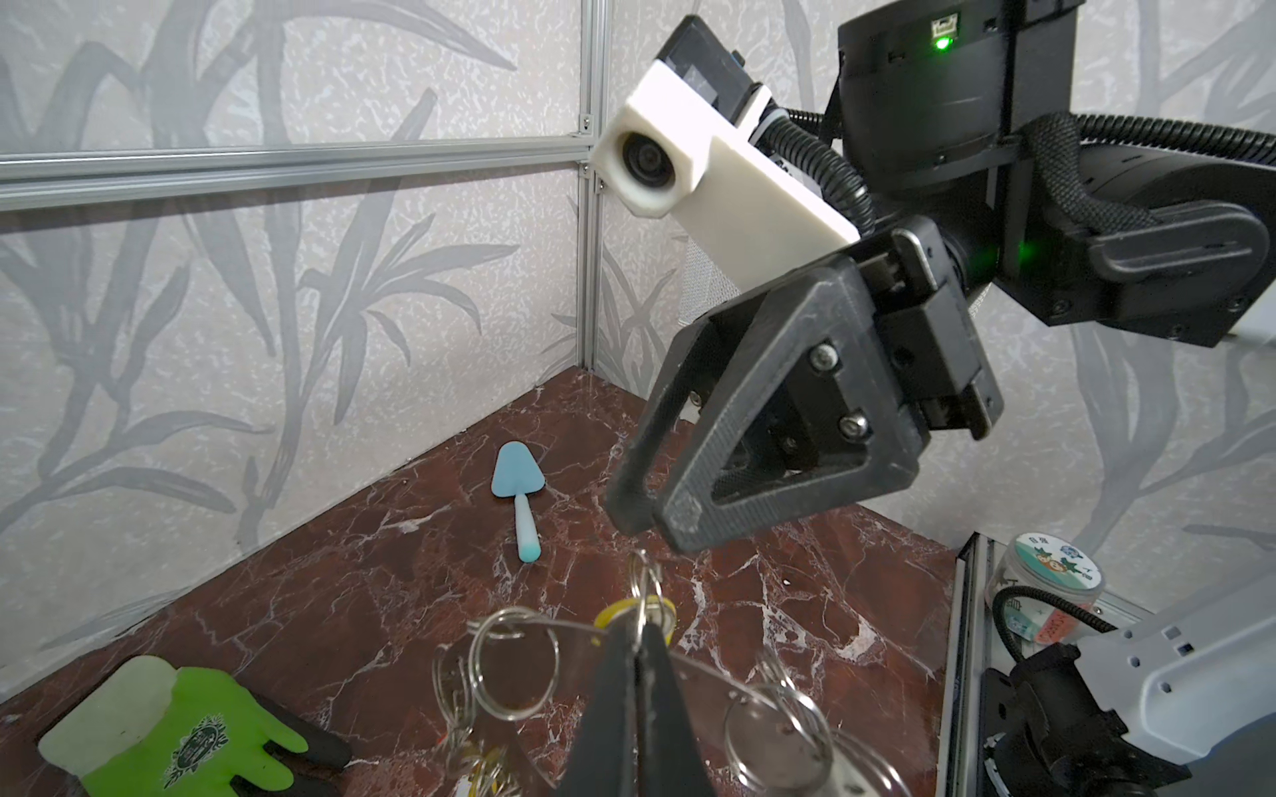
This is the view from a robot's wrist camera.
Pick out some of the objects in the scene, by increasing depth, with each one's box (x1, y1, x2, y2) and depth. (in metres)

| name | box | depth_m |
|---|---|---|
| green glove | [81, 667, 308, 797] | 0.374 |
| clear plastic jar | [985, 533, 1103, 645] | 0.501 |
| light blue spatula | [492, 442, 545, 563] | 0.642 |

